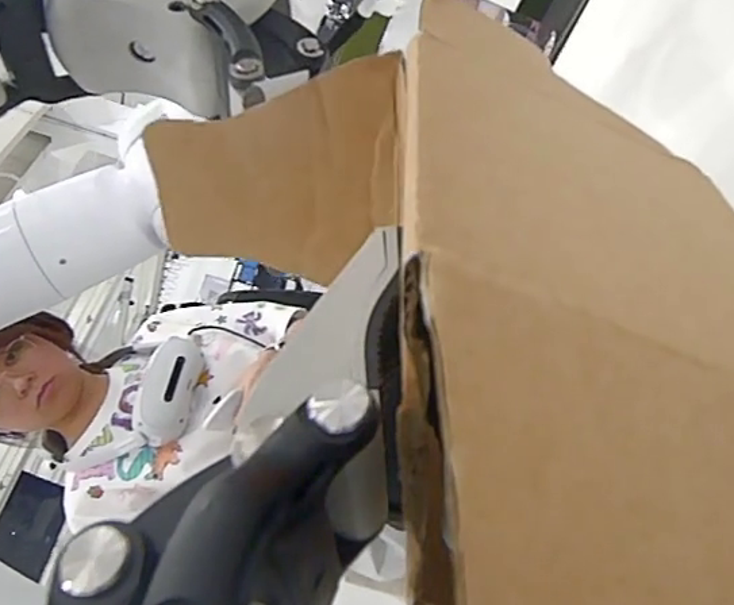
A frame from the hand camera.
Q: So how far away from us is the surface at (127, 534) in this picture in mm? Tell me briefly.
A: The surface at (127, 534) sits 77 millimeters from the camera.
Q: The surface at (669, 39) — depth in mm? Tell me briefly.
A: The surface at (669, 39) is at a depth of 363 millimeters.
Q: Need depth of the surface at (607, 33) from the camera. Use mm. Tell me briefly.
A: Relative to the camera, the surface at (607, 33) sits at a depth of 452 millimeters.
Q: In this picture, how far from the camera is the surface at (92, 399) in mm? Tell me briefly.
A: The surface at (92, 399) has a depth from the camera of 1020 millimeters.
Q: Would the surface at (283, 155) be farther from the viewpoint than the surface at (677, 486)?
A: Yes.
